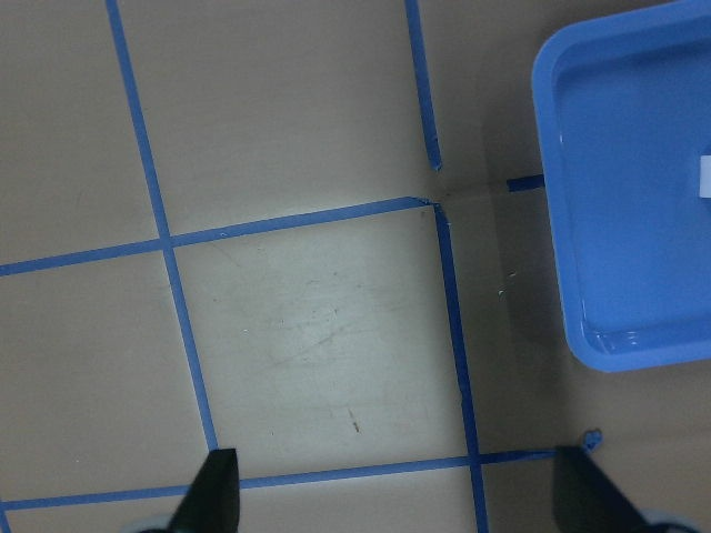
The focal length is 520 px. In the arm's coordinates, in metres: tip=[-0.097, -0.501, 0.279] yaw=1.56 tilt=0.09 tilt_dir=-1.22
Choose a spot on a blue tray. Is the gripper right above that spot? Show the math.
Blue tray: at (623, 80)
Where the gripper would land: (402, 286)
Error right in the image ≈ 0.172 m
Error up in the image ≈ 0.163 m
Image right, in the arm's axes = (cos(yaw), sin(yaw)) = (cos(1.56), sin(1.56)) = (0.011, 1.000)
Image up, in the arm's axes = (-sin(yaw), cos(yaw)) = (-1.000, 0.011)
Move = error right · image right + error up · image up = 0.172 · (0.011, 1.000) + 0.163 · (-1.000, 0.011) = (-0.161, 0.174) m
Goal = tip + move = (-0.097, -0.501) + (-0.161, 0.174) = (-0.258, -0.327) m
Length of the move = √((-0.161)² + 0.174²) = 0.237 m
Lined up (within 0.02 m)? 0.237 ≥ 0.02, so no
